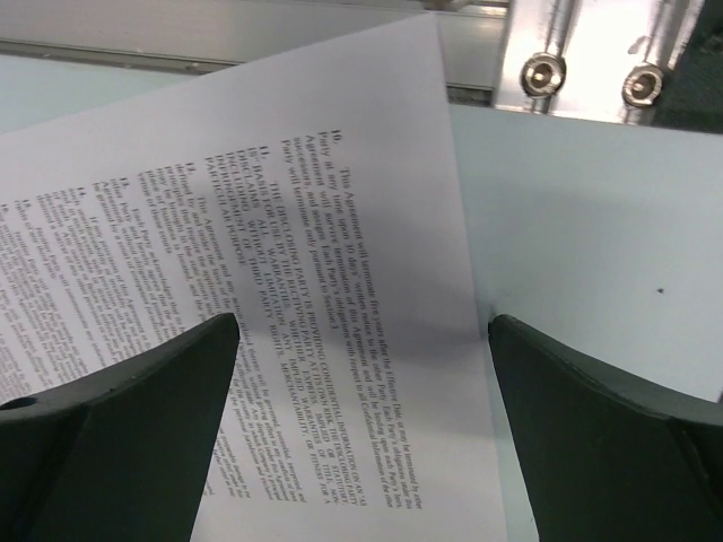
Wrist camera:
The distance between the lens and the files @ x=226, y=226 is 164 mm.
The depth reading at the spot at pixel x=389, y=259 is 159 mm.
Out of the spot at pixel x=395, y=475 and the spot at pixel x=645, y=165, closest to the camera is the spot at pixel x=645, y=165.
